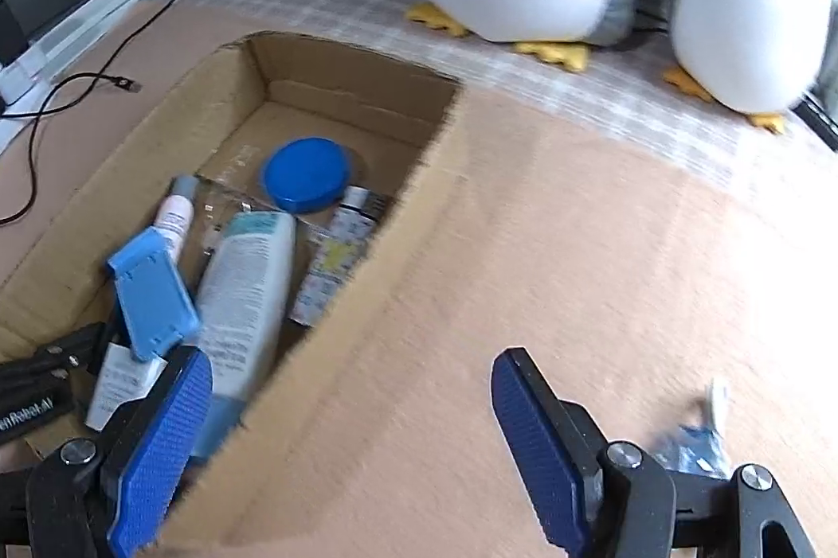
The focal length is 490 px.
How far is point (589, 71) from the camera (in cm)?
32.0
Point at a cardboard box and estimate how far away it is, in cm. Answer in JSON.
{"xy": [265, 91], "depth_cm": 34.0}
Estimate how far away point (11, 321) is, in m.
0.226
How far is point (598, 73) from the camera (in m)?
0.316
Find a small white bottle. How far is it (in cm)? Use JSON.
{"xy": [172, 220], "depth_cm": 27.5}
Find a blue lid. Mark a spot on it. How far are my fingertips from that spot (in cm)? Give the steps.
Where the fingertips would meet: at (354, 360), depth ≈ 12.9 cm
Blue lid: at (305, 177), depth ≈ 27.3 cm
Ahead = object depth - fingertip depth = 27.3 - 12.9 = 14.4 cm
Right of the fingertips ≈ -2.6 cm
Down from the fingertips ≈ -6.3 cm
Straight-line distance = √(ahead² + right² + down²) = √(14.4² + (-2.6)² + (-6.3)²) = 15.9 cm
